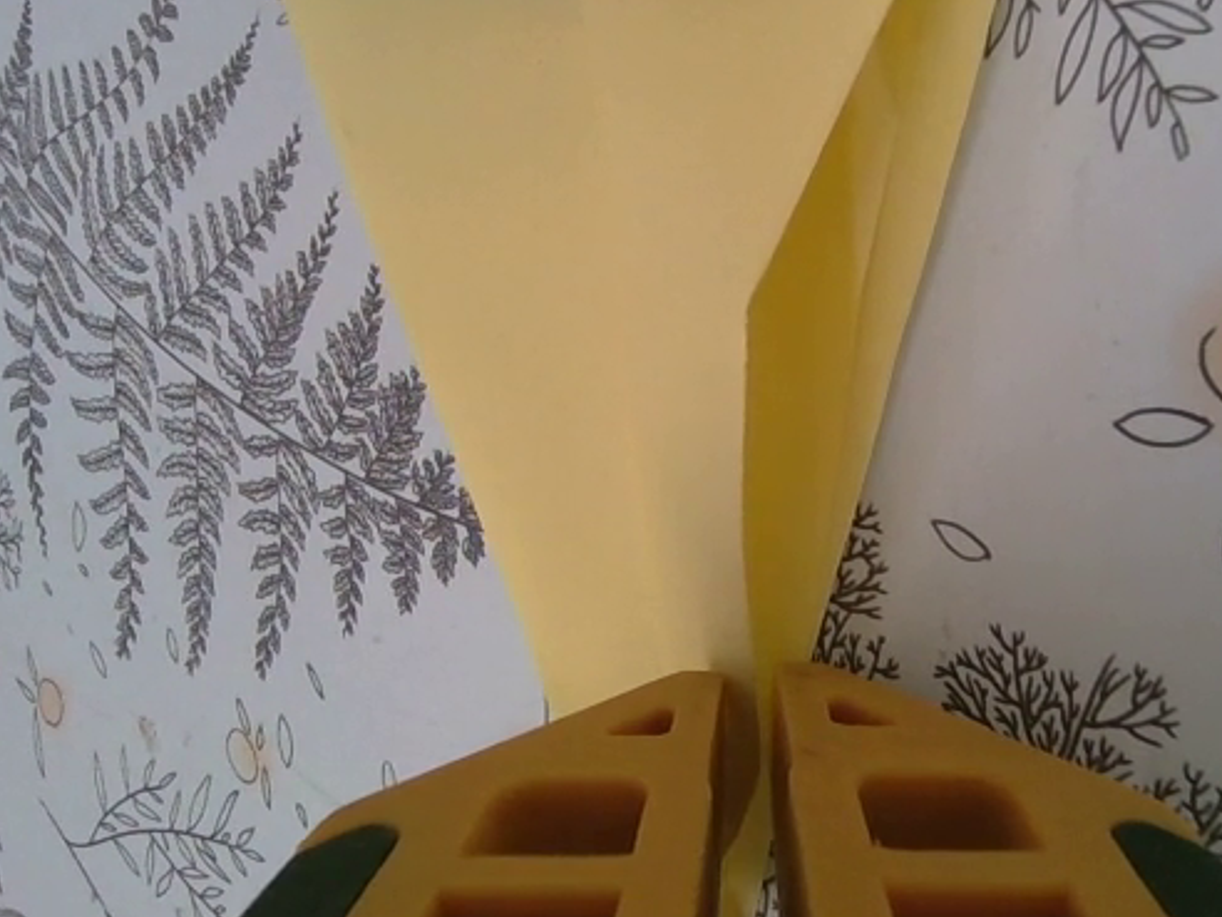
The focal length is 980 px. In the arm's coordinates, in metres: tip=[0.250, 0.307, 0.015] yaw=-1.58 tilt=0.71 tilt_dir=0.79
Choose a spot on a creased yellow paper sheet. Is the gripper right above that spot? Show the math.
Creased yellow paper sheet: pixel (647, 63)
Spot straight below the gripper: (767, 708)
Gap right in the image: about -0.012 m
Gap up in the image: about 0.065 m
Image right, in the arm's axes = (cos(yaw), sin(yaw)) = (cos(-1.58), sin(-1.58)) = (-0.009, -1.000)
Image up, in the arm's axes = (-sin(yaw), cos(yaw)) = (1.000, -0.009)
Move = gap right * image right + gap up * image up = -0.012 * (-0.009, -1.000) + 0.065 * (1.000, -0.009) = (0.065, 0.011) m
New position = tip + move = (0.250, 0.307) + (0.065, 0.011) = (0.315, 0.318) m
Length of the move = sqrt(0.065^2 + 0.011^2) = 0.066 m
Lined up (within 0.02 m)? 0.066 >= 0.02, so no
